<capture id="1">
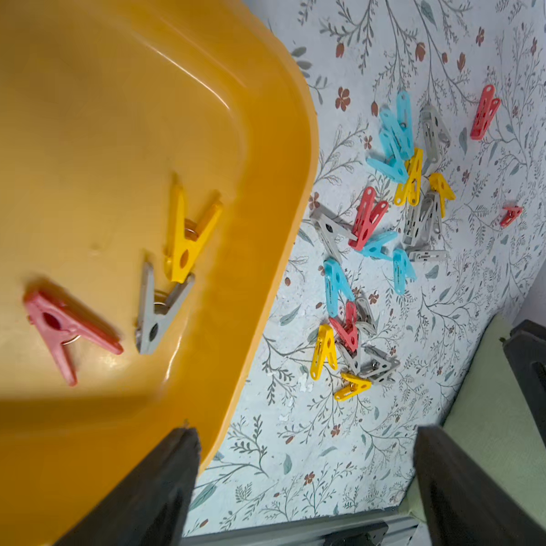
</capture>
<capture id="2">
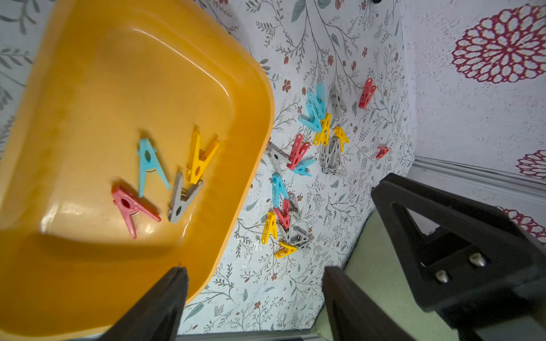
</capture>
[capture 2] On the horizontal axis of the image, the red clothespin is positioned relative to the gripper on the left.
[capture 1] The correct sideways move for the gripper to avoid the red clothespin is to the left.
